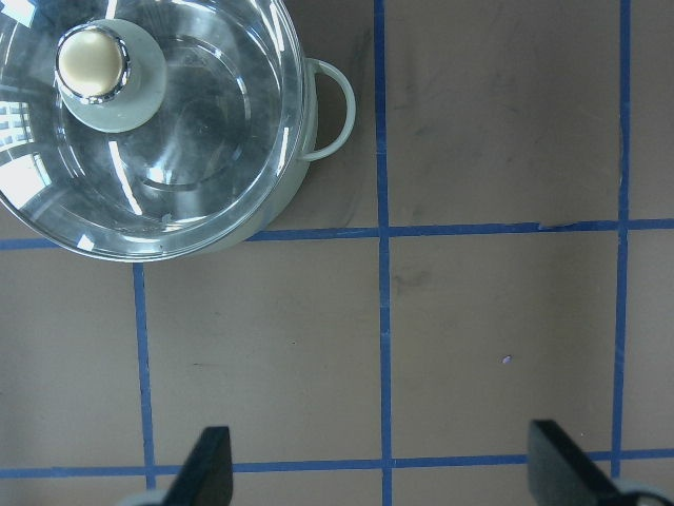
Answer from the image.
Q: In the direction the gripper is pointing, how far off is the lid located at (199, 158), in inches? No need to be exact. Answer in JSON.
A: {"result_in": 9}
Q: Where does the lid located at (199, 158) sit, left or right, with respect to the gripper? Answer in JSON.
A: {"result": "left"}
